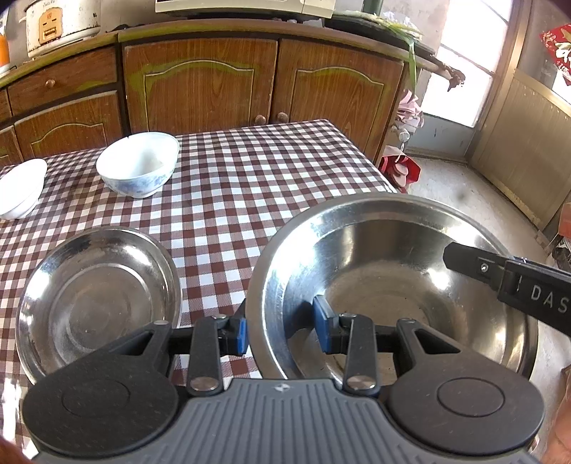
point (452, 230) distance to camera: 15.6 centimeters
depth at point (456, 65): 118.0 centimeters
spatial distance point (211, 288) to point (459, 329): 23.7 centimeters
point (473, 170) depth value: 172.6 centimeters
